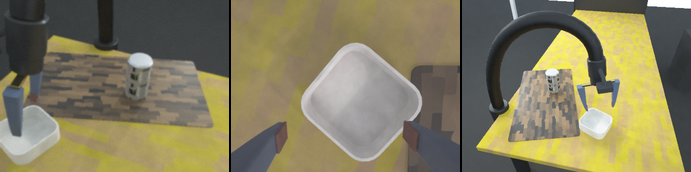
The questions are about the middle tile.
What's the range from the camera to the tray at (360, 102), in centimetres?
22.8
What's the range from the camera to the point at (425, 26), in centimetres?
22.3
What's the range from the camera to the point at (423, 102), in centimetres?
22.6
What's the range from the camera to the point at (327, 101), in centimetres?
22.9
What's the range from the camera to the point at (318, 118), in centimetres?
21.6
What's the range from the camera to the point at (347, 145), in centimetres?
20.9
